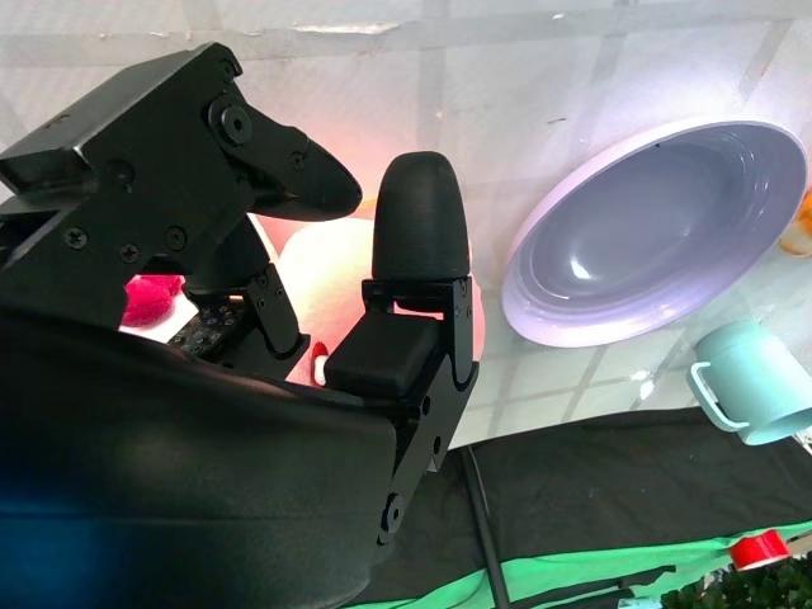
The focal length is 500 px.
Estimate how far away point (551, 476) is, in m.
0.869
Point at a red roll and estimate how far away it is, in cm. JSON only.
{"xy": [760, 548], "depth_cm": 88.9}
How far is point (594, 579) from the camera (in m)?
0.940
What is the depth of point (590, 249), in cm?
33.8
